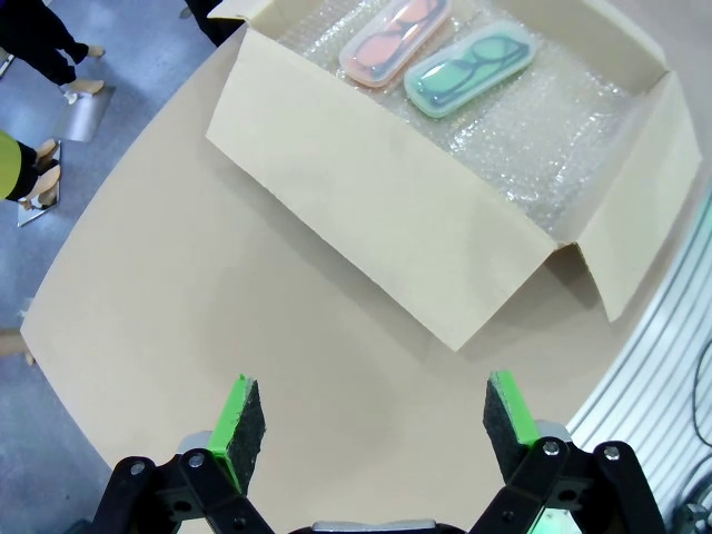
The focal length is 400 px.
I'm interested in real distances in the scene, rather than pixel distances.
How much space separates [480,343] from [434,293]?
8.4 cm

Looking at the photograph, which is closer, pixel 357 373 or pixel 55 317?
pixel 357 373

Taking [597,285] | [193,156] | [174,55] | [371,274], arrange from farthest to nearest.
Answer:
[174,55]
[193,156]
[371,274]
[597,285]

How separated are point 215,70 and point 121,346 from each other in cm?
36.3

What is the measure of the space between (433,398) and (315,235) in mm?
202

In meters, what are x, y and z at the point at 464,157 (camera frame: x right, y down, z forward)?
(0.111, -0.118, 0.391)

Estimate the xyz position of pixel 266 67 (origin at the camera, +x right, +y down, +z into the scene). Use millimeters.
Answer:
(-85, -196, 343)

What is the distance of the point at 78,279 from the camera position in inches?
17.35

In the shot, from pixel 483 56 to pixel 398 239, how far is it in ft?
0.780

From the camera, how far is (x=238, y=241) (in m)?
0.418

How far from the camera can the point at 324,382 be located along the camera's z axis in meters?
0.390

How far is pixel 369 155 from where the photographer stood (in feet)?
1.070

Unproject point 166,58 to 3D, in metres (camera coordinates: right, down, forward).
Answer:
(-0.895, -1.016, 1.573)

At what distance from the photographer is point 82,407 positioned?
418mm

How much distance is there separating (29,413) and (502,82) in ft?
7.235

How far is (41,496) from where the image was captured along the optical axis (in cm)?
134.5

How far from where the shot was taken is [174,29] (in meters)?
1.603

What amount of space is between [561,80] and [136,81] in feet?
6.172

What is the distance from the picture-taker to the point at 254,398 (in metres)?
0.131

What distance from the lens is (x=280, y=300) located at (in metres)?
0.405

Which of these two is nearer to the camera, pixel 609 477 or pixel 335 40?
pixel 609 477

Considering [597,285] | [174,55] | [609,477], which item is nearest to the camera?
[609,477]

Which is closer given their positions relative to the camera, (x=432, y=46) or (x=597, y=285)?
(x=597, y=285)
